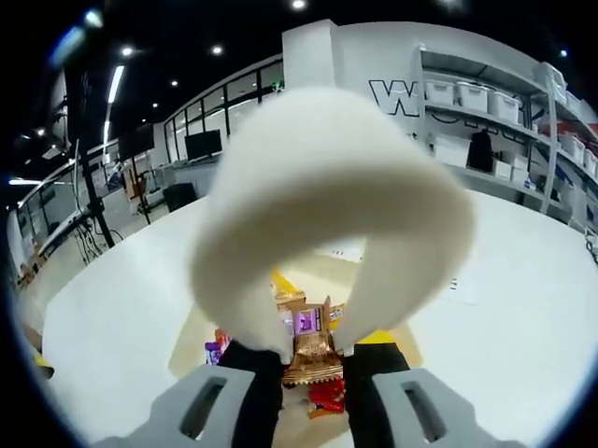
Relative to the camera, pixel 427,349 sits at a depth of 14.0 centimetres.
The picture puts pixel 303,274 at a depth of 22.7 centimetres.
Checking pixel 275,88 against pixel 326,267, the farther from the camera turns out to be pixel 275,88.
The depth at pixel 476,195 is 51.7 centimetres.
